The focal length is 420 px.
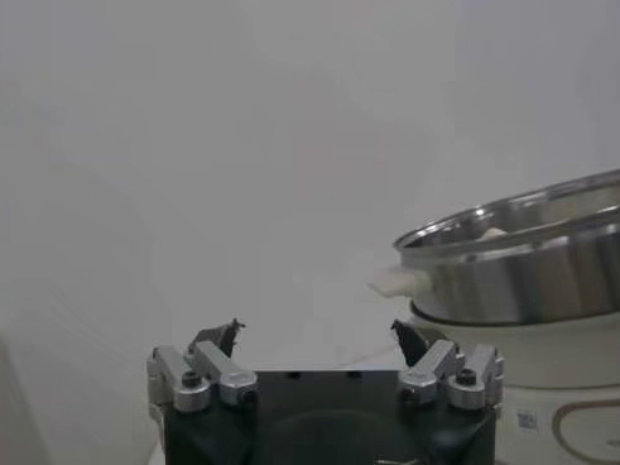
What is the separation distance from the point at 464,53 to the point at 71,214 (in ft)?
2.41

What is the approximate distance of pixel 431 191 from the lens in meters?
0.76

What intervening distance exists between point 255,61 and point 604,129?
0.68 m

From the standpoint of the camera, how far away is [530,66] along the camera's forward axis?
2.608 feet

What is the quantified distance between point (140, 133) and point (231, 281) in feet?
0.92

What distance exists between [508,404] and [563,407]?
1.52 inches

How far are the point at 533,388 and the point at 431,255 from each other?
0.13 meters

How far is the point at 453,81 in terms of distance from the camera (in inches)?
30.17

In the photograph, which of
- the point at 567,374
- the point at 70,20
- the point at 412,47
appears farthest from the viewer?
the point at 412,47

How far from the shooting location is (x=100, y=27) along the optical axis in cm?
63.5

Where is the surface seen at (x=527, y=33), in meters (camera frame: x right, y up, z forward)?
(0.408, 0.374, 0.792)

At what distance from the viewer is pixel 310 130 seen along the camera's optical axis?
713 mm

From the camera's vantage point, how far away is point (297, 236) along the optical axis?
0.72 meters

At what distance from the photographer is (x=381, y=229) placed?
745mm

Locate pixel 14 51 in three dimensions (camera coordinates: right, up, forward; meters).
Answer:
(-0.452, 0.276, 0.613)

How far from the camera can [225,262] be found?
694mm

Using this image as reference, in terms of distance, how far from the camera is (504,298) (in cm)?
31.9

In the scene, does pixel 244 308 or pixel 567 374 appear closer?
pixel 567 374

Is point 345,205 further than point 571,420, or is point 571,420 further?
point 345,205

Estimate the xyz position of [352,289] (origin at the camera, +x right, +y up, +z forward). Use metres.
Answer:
(0.075, -0.102, 0.739)

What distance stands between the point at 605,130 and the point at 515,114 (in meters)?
0.19

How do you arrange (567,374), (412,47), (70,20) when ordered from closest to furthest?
(567,374)
(70,20)
(412,47)

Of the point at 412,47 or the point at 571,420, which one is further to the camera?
the point at 412,47
